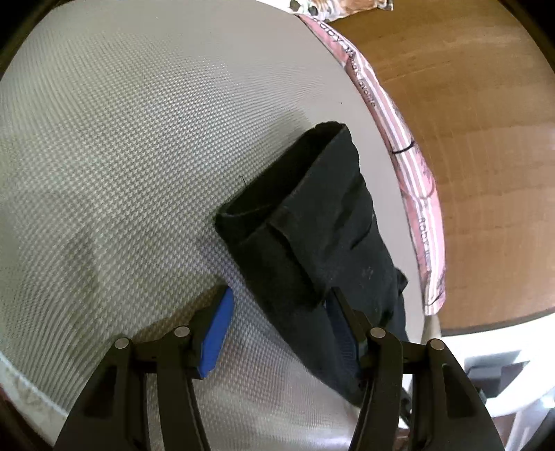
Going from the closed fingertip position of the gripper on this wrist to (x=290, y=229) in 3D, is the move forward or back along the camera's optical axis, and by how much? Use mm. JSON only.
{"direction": "back", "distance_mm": 22}

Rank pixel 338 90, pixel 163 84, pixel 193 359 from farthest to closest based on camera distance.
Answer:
pixel 338 90
pixel 163 84
pixel 193 359

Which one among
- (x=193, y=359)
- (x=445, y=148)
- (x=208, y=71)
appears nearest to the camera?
(x=193, y=359)

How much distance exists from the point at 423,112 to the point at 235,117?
2.112 feet

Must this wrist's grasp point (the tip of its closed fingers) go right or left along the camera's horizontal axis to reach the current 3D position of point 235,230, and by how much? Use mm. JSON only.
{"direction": "left", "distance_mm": 23}

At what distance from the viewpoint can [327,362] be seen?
14.5cm

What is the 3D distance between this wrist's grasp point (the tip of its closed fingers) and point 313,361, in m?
0.070

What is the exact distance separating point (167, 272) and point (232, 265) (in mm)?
40

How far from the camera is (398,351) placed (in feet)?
0.201

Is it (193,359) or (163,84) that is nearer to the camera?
(193,359)

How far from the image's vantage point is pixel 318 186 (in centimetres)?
12.9

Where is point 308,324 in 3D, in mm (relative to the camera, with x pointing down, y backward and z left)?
(58, -126, -19)

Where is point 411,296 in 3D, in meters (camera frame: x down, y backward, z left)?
(0.173, -0.490, -0.366)

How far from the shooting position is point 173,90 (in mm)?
99

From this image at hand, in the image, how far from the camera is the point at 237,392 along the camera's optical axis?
0.327 feet

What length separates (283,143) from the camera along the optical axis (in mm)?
173

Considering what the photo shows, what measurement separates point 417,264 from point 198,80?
718 millimetres

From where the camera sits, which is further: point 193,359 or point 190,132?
point 190,132

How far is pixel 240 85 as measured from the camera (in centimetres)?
14.4

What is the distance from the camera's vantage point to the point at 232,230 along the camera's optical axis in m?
0.111

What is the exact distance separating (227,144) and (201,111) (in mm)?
29

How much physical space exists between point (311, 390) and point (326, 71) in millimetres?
456

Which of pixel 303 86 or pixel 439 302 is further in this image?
pixel 439 302

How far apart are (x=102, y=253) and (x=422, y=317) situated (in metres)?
0.955

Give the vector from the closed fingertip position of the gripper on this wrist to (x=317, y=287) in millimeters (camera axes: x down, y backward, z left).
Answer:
(-3, 9, -23)

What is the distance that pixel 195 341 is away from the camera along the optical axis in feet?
0.230

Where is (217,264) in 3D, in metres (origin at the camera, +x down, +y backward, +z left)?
(0.017, -0.112, 0.033)
